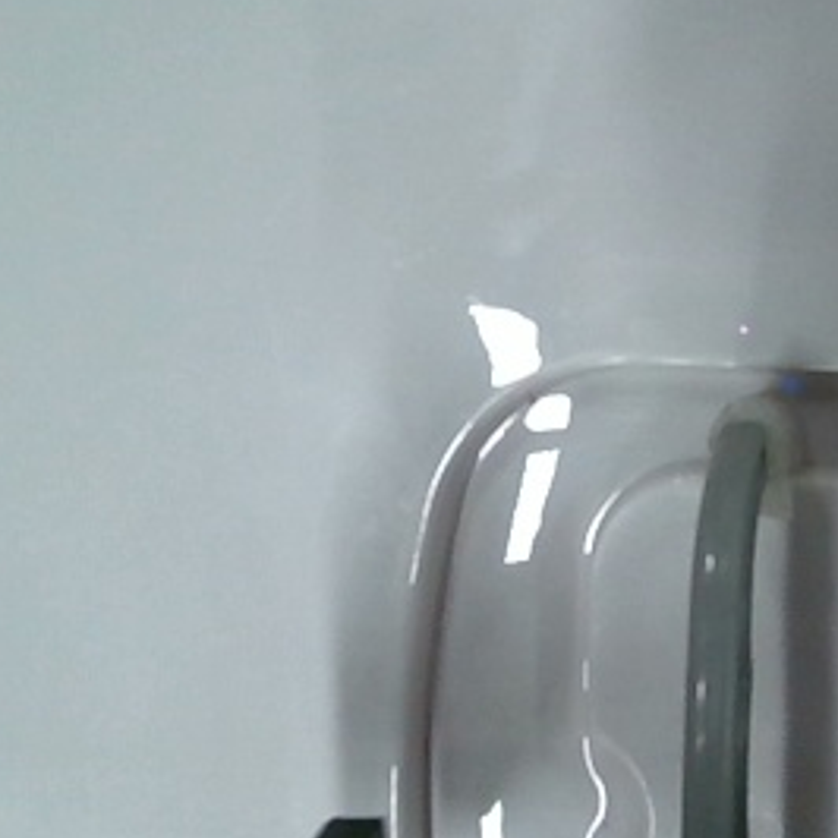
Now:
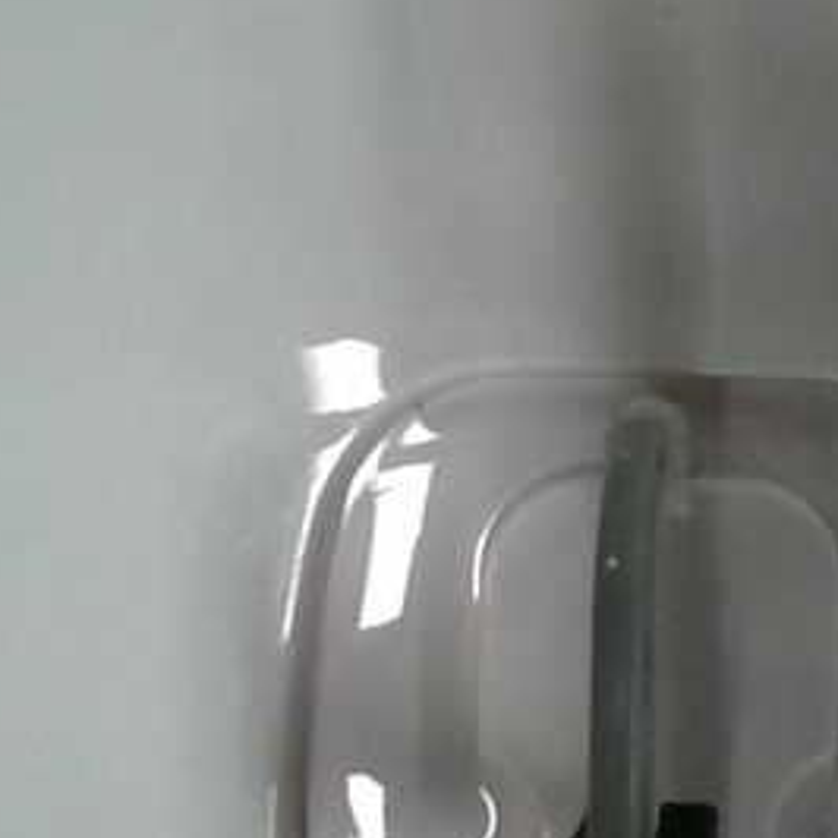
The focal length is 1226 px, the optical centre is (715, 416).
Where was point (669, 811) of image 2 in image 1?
on the gripper
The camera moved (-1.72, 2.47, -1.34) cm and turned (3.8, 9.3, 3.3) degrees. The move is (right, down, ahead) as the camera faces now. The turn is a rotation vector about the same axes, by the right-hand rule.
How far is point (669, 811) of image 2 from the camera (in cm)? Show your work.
In image 1: it moves with the camera, so can't triangulate
Depth by eye ≈ 15.8 cm
